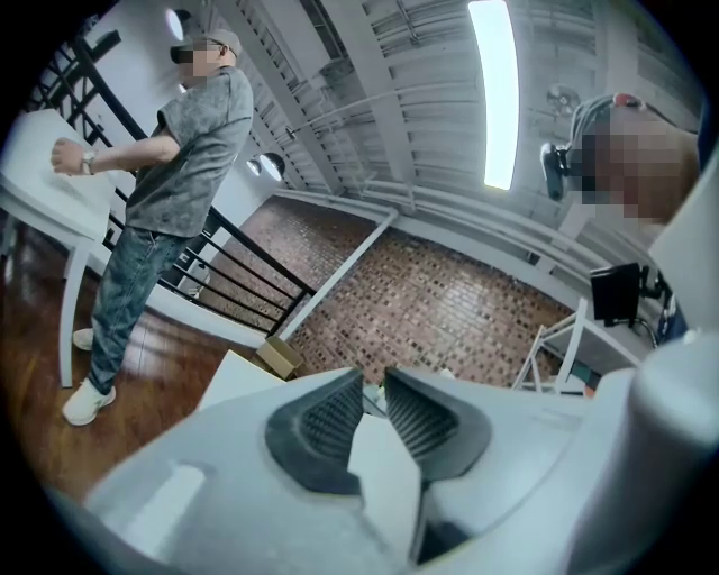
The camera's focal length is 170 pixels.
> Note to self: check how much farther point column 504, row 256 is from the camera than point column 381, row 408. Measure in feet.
2.1 feet
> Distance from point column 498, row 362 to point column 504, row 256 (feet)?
3.4 feet
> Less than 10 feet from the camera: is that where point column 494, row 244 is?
Yes
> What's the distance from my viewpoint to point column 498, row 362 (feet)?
3.5 feet
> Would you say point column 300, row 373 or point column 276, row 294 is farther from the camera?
Point column 276, row 294
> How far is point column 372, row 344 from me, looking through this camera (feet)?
5.0 feet
